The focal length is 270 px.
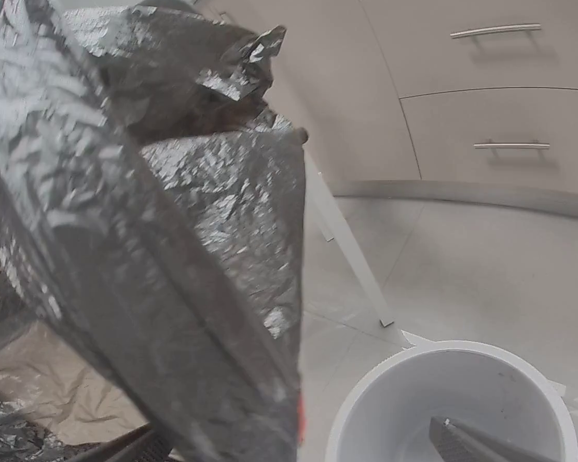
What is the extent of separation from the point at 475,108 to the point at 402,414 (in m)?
0.567

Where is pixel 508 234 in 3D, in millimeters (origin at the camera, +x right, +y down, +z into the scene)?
(529, -15, 541)

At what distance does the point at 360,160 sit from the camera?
0.761 meters

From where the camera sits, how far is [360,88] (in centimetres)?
59.4

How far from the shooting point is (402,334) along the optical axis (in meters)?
0.506

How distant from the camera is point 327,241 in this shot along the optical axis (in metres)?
0.863

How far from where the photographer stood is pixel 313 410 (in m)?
0.472

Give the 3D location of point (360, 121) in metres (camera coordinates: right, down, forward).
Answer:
(0.177, -0.281, 0.664)

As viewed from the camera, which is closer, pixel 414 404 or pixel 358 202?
pixel 414 404

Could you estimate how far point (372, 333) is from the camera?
1.793 ft

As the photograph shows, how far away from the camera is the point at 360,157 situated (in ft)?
2.455

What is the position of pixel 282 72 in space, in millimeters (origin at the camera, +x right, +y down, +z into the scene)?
(-18, -421, 682)

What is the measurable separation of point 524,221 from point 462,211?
0.555 ft

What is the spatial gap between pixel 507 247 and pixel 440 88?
380 millimetres

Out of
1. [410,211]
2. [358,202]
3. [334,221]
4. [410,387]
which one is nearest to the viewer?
[410,387]

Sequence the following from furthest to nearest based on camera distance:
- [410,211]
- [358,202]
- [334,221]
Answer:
[358,202]
[410,211]
[334,221]

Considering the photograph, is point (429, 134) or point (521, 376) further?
point (429, 134)

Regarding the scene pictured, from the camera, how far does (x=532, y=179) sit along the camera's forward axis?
458 mm

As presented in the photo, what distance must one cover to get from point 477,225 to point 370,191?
0.373 metres

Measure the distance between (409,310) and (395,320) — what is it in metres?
0.039

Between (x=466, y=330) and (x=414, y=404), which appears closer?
(x=414, y=404)

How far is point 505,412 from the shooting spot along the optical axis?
0.214 m

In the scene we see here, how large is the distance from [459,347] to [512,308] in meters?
0.338
